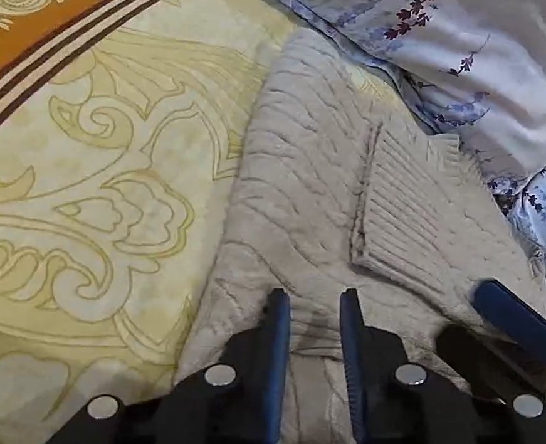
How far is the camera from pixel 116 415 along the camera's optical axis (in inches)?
2.66

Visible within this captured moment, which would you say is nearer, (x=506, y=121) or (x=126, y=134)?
(x=126, y=134)

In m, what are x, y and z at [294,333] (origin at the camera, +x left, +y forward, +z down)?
(-0.007, 0.124, 0.037)

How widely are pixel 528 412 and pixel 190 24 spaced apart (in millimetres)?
196

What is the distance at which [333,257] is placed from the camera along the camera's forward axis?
15.1cm

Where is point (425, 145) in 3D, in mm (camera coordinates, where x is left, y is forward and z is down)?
(-106, 250, -53)

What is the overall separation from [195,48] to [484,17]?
0.193 metres

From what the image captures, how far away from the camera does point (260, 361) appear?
0.277 ft

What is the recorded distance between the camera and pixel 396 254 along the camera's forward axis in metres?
0.173

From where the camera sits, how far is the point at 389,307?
0.163m

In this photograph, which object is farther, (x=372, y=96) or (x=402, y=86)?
(x=402, y=86)

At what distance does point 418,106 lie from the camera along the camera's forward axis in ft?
0.906

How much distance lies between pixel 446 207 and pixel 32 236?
0.238 meters

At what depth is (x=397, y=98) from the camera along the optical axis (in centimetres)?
25.6

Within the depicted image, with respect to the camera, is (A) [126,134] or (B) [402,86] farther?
(B) [402,86]

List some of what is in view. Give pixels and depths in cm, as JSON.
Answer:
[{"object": "bed", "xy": [4, 113], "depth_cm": 9.8}]

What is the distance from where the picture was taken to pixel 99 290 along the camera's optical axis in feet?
0.328

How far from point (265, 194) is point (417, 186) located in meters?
0.124
